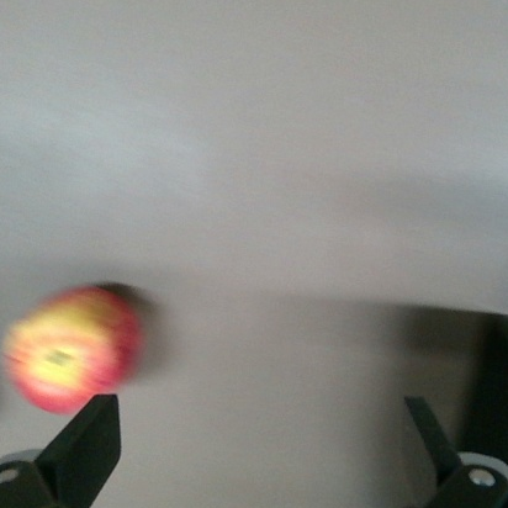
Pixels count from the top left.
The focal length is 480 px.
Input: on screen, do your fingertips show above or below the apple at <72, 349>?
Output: Below
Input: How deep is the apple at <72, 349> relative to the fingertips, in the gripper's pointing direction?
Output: 4.2 in
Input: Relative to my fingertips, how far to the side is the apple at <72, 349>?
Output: Left by 4.5 in
